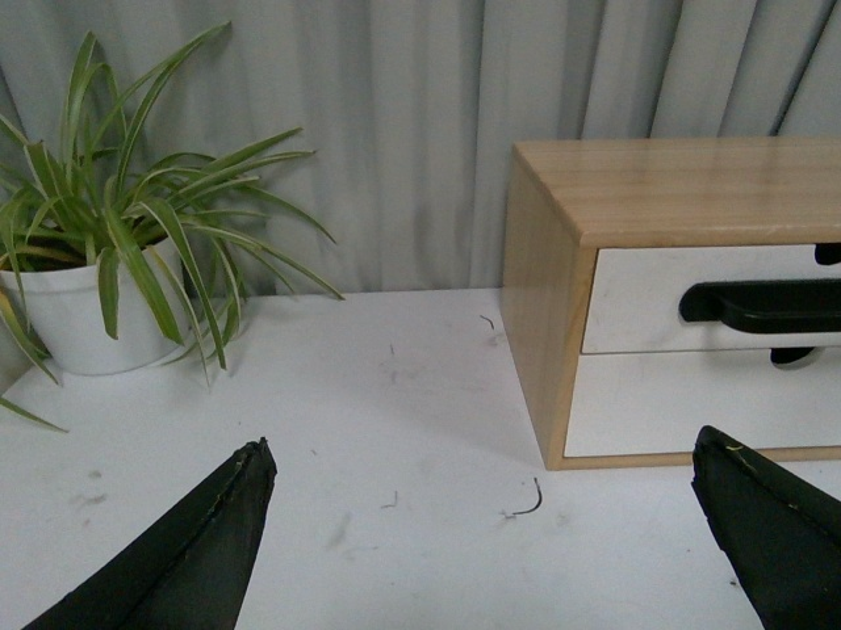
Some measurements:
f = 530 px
Moving forward 9 centimeters along where it's aimed, does the hand stay short of the drawer near (640,285)?

yes

Is the drawer near (640,285) leftward or rightward of the gripper?

right

